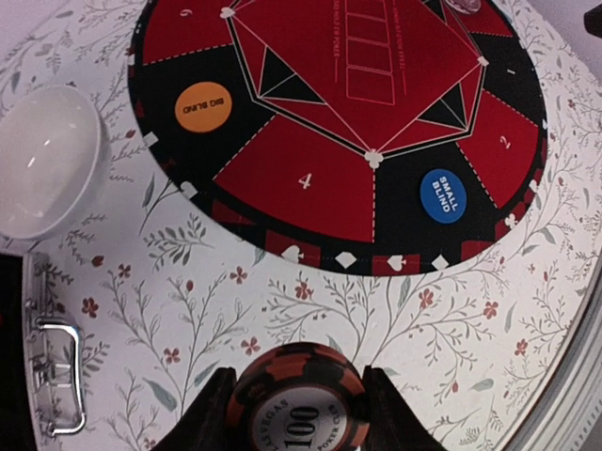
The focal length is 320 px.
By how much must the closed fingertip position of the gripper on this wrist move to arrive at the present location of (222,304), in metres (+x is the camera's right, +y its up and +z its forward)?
(-0.057, -0.011, 0.137)

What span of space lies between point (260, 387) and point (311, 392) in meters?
0.01

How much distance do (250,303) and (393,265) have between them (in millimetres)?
116

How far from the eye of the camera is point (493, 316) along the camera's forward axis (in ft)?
0.82

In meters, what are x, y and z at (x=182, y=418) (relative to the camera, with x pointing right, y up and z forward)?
(-0.028, -0.048, 0.064)

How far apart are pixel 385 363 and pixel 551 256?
0.721 ft

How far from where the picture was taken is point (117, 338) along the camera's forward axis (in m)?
0.22

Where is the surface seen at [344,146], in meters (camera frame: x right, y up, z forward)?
(0.039, 0.062, 0.259)

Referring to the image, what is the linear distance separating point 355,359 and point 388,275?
0.07 m

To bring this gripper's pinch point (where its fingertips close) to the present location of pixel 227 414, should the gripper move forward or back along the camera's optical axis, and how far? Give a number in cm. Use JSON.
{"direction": "back", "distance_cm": 2.2}

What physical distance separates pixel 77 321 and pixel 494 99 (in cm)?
46.0

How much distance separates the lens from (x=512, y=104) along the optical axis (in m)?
0.29

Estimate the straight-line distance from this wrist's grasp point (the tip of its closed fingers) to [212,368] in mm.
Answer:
156

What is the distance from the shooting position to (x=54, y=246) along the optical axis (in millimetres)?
220

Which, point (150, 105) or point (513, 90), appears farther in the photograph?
point (513, 90)

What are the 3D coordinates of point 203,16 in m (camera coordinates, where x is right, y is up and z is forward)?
(-0.095, 0.207, 0.269)

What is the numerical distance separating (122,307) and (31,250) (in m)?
0.11

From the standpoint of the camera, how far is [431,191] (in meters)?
0.26

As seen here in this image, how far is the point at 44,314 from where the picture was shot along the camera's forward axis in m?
0.20

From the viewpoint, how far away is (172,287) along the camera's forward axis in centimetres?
22.8

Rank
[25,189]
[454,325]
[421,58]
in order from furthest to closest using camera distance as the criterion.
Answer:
[421,58] → [454,325] → [25,189]

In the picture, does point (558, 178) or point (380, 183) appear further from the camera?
point (558, 178)

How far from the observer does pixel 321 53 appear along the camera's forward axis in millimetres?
273

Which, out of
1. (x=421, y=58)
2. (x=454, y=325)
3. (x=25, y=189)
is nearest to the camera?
(x=25, y=189)

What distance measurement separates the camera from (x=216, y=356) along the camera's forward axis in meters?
0.22

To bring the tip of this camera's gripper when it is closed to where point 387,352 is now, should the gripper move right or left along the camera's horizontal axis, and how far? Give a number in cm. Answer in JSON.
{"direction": "right", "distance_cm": 7.1}
